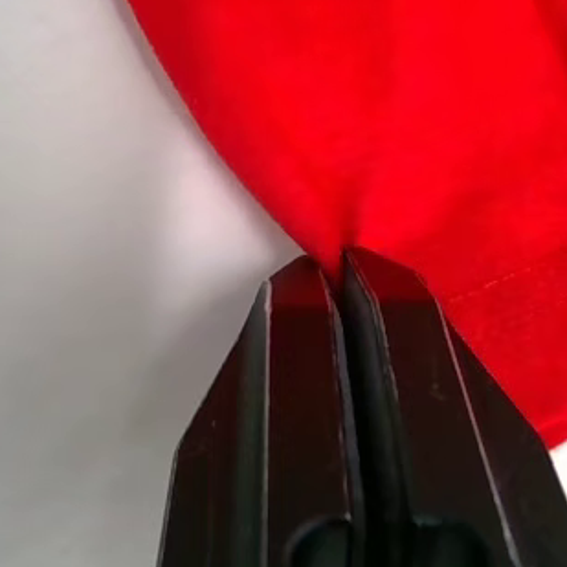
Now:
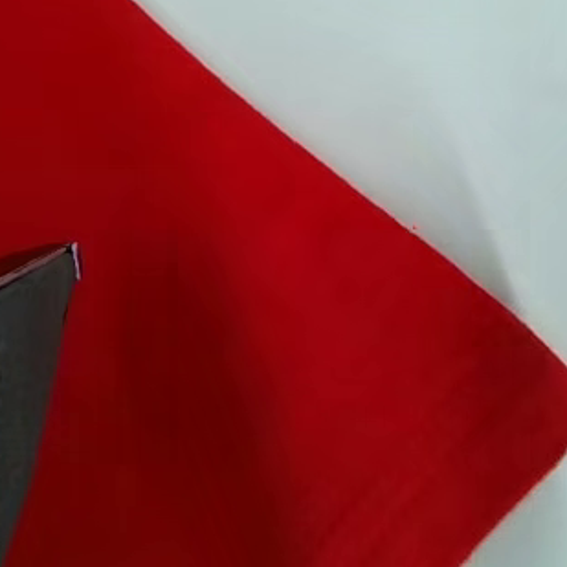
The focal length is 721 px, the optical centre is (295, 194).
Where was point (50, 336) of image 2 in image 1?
on the gripper
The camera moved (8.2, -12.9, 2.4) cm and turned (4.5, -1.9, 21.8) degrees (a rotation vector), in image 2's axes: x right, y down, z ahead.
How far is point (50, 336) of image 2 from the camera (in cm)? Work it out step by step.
Same point in image 1: it moves with the camera, so can't triangulate
Depth ≈ 8.8 cm
